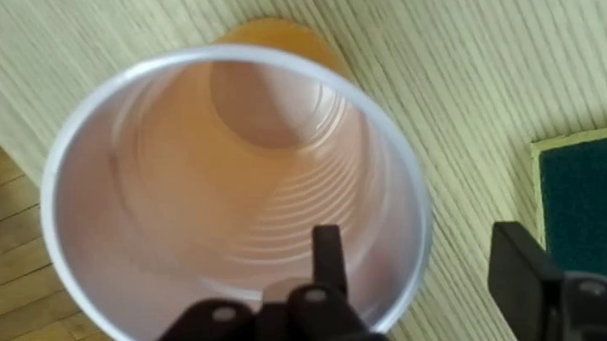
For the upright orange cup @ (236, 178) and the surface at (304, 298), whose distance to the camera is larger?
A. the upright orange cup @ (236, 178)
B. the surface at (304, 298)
A

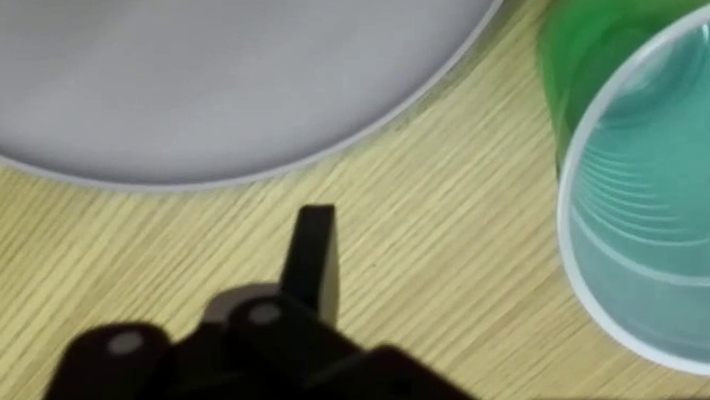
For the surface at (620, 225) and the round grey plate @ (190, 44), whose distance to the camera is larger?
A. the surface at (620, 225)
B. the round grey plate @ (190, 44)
B

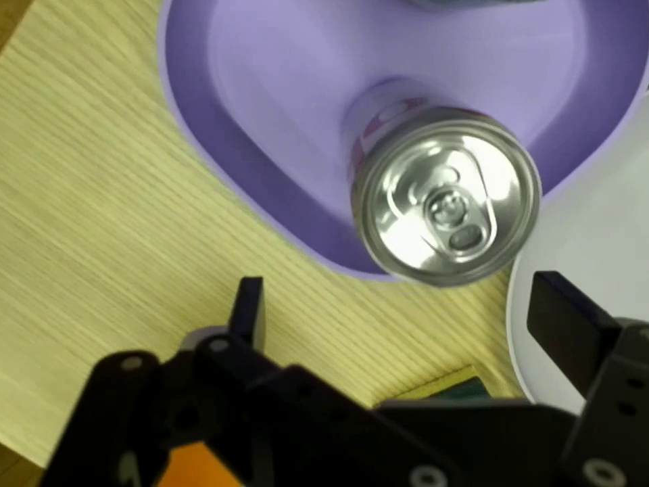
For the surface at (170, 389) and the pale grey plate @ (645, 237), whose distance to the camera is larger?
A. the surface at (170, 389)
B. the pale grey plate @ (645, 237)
B

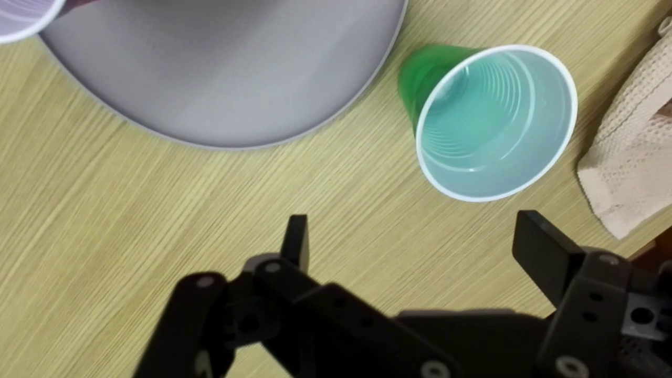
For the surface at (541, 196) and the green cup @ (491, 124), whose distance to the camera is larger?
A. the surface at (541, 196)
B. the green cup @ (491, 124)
A

